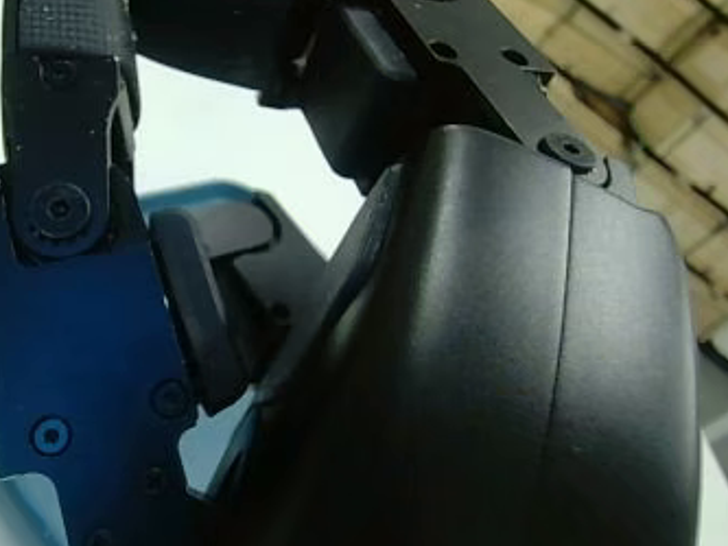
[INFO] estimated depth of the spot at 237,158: 43.3cm
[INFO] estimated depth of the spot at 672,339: 7.1cm
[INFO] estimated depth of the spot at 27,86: 6.7cm
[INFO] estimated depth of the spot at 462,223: 6.9cm
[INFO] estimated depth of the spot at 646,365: 6.8cm
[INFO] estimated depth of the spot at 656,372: 6.8cm
